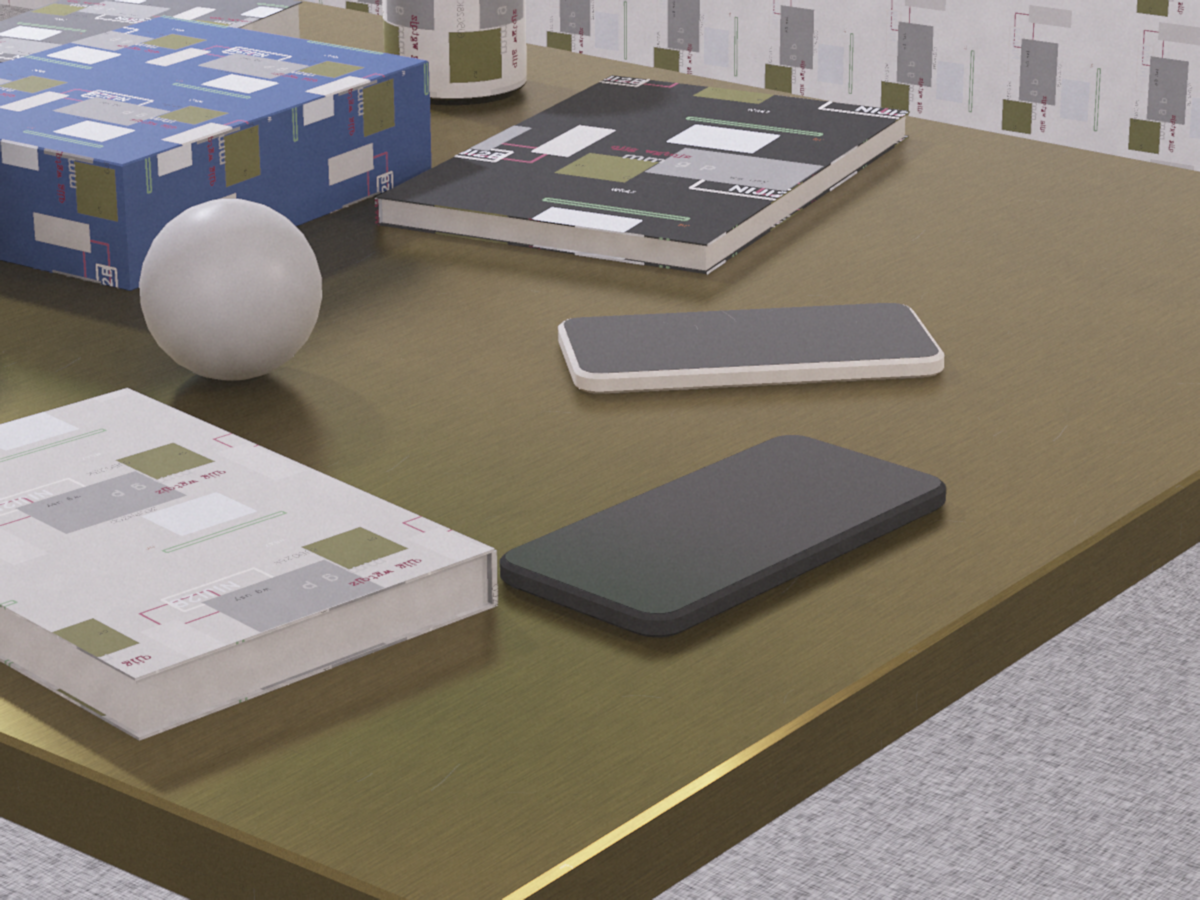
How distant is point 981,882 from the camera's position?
8.217 ft

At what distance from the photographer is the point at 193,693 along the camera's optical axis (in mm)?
917

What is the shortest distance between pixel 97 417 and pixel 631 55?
370.3cm

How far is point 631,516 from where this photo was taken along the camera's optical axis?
1.041 m

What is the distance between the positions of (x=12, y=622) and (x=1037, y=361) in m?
0.449

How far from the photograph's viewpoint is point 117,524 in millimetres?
1005

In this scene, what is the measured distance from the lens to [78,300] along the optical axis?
1283mm

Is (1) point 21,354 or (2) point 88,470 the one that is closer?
(2) point 88,470

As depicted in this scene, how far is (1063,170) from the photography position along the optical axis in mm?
1458

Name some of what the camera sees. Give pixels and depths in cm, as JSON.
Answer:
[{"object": "ball", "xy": [230, 289], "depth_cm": 115.0}, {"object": "box", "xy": [193, 137], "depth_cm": 131.1}]

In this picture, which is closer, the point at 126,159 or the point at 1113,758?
the point at 126,159

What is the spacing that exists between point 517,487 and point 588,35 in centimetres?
374.6

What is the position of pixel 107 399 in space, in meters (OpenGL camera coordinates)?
(-0.179, 0.018, -1.114)

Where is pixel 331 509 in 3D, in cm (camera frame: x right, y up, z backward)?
(-8.9, -2.0, -101.6)

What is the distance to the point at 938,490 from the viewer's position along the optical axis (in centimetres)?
106.4

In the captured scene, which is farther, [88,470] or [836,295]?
[836,295]

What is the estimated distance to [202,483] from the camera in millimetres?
1038

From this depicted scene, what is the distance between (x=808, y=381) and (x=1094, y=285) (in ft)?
0.576
